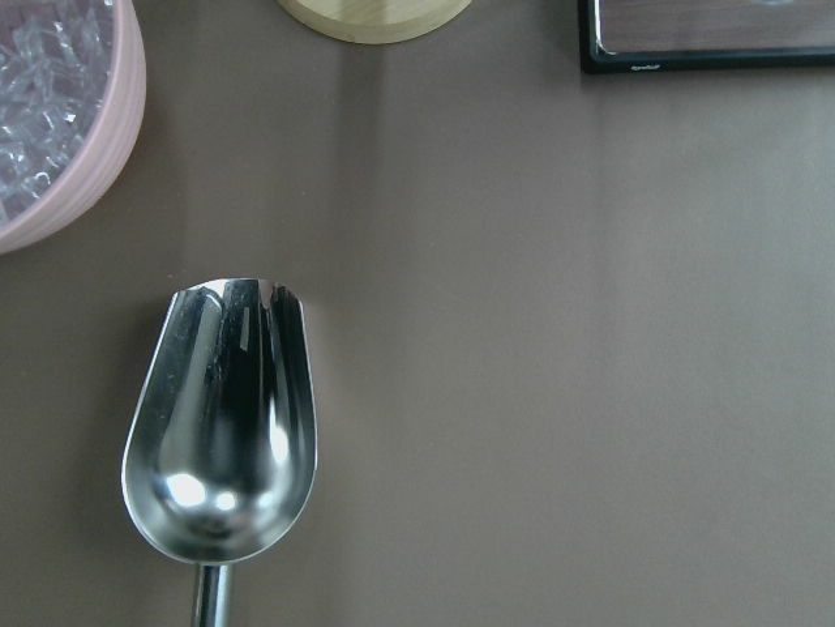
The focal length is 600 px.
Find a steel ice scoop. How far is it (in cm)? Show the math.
Pixel: (223, 419)
Endpoints: (189, 562), (273, 284)
Size in the image = sqrt((273 - 189)^2 + (562 - 284)^2) = 290 px
Actual size: about 14.7 cm
Distance from the camera = focal length * actual size / size in the image = 600 * 14.7 / 290 = 30.4 cm
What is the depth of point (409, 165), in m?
0.35
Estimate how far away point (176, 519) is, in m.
0.31
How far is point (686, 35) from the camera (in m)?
0.35
